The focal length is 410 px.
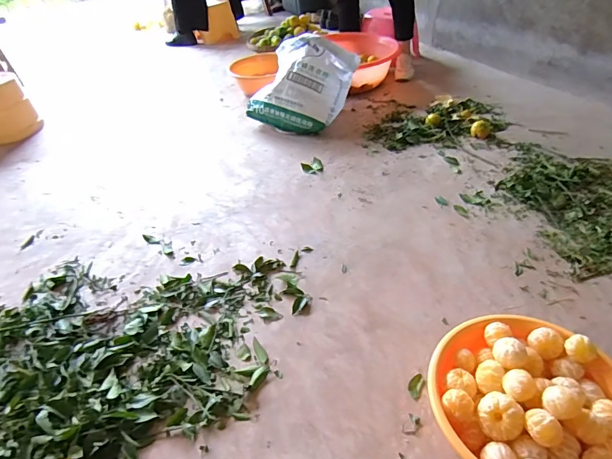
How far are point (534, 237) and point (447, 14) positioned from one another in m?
1.57

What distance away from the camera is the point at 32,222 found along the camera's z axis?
137.6 cm

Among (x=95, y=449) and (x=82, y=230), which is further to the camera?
(x=82, y=230)

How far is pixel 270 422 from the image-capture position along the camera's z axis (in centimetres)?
79.2

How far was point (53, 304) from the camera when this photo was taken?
105.8cm

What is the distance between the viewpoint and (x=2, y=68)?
6.973 feet

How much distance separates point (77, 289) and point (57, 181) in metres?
0.67

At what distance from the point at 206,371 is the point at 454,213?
0.81 meters

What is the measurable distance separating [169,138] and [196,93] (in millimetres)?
466

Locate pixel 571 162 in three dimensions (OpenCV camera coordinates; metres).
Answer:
(0.856, -0.217, 1.332)

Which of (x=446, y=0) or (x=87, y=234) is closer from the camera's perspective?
(x=87, y=234)

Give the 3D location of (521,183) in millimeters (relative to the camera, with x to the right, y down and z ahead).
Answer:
(667, -144, 1280)

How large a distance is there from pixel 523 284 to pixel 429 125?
76.5 cm

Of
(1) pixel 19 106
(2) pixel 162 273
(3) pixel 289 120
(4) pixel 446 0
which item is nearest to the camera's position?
(2) pixel 162 273

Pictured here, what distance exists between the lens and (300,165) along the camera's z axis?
58.18 inches

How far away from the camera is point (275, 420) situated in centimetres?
79.5

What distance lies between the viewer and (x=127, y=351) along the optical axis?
0.93m

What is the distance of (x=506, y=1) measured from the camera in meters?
1.79

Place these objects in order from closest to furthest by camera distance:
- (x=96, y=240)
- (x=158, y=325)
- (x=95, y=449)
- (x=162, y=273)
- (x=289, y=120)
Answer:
(x=95, y=449) < (x=158, y=325) < (x=162, y=273) < (x=96, y=240) < (x=289, y=120)

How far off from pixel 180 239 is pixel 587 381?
1.02 metres

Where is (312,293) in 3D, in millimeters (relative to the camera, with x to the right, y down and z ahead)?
(16, 161, 1034)

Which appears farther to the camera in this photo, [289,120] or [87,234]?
[289,120]

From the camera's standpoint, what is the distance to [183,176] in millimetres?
1503
